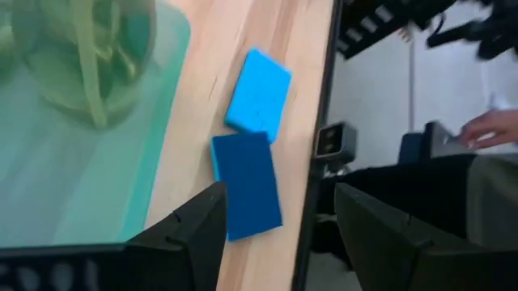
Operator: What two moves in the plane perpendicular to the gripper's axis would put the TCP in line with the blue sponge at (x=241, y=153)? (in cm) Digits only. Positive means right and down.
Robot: -3.3, 5.0
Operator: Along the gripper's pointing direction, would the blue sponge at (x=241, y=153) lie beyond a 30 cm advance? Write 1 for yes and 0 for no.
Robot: 0
